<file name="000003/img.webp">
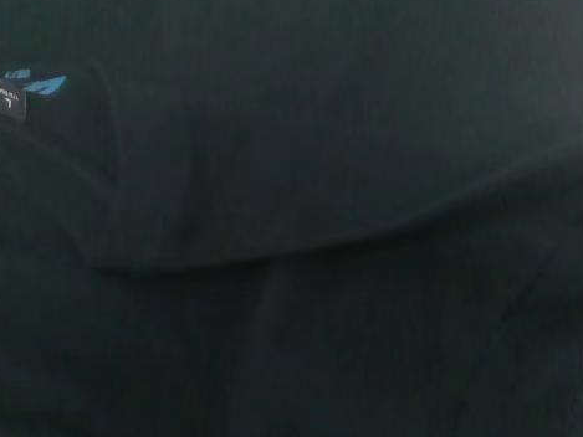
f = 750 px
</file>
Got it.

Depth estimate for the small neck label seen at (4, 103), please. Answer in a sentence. It's roughly 14.0 inches from the lens.
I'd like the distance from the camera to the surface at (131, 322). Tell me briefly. Depth: 10.6 inches.
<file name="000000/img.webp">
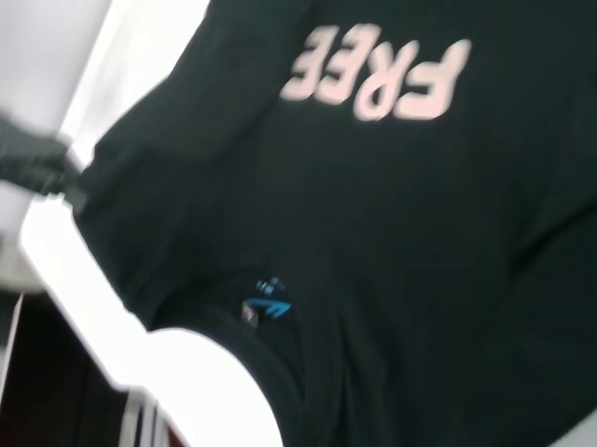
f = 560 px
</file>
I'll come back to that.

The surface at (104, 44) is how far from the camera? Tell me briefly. Approximately 28.7 inches.
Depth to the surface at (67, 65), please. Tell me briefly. Depth: 30.4 inches.
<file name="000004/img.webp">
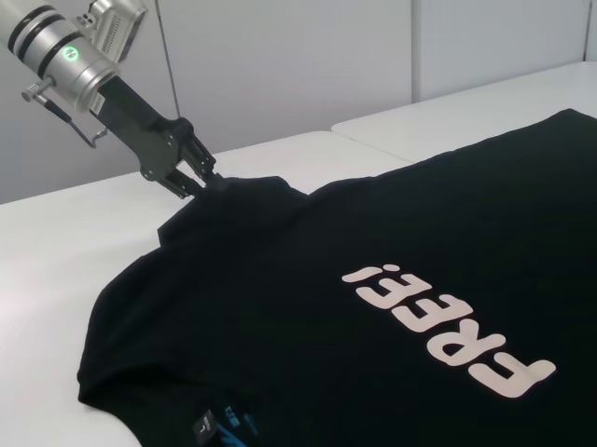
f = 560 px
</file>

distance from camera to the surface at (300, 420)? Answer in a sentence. It's roughly 12.8 inches from the lens.
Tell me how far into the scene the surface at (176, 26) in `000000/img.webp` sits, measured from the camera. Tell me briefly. 23.4 inches, roughly.
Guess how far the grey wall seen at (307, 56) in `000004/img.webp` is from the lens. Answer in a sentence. The grey wall seen at (307, 56) in `000004/img.webp` sits about 33.7 inches away.
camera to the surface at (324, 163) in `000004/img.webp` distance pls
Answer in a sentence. The depth is 29.0 inches.
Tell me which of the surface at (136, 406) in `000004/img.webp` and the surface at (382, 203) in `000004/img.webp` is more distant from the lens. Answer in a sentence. It's the surface at (382, 203) in `000004/img.webp`.
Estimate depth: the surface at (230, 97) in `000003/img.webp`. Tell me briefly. Looks like 12.8 inches.
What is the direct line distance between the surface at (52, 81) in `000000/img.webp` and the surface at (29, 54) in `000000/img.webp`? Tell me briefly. Looks like 1.7 inches.
